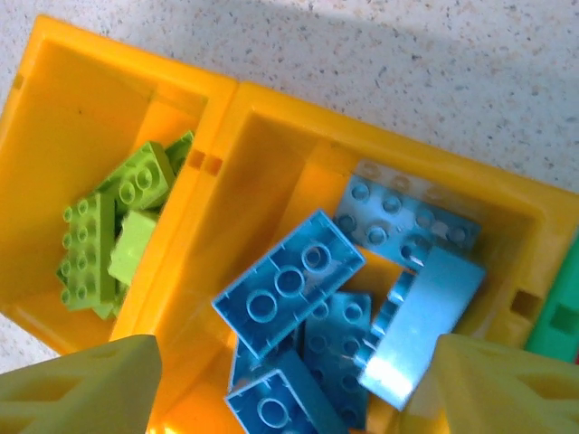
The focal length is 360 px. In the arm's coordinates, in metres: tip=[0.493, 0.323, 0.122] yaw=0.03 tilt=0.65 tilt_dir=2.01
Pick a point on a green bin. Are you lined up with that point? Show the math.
Green bin: at (556, 320)
Where the gripper would land if lowered vertically: (344, 313)
Offset right in the picture ≈ 0.068 m
Offset up in the picture ≈ 0.007 m
Picture right, in the arm's axes = (cos(yaw), sin(yaw)) = (cos(0.03), sin(0.03)) = (1.000, 0.030)
Picture up, in the arm's axes = (-sin(yaw), cos(yaw)) = (-0.030, 1.000)
Move = offset right × picture right + offset up × picture up = 0.068 × (1.000, 0.030) + 0.007 × (-0.030, 1.000) = (0.068, 0.009) m
Target = tip + move = (0.493, 0.323) + (0.068, 0.009) = (0.561, 0.332) m
Distance to move = √(0.068² + 0.009²) = 0.069 m
Lined up (within 0.02 m)? 0.069 ≥ 0.02, so no
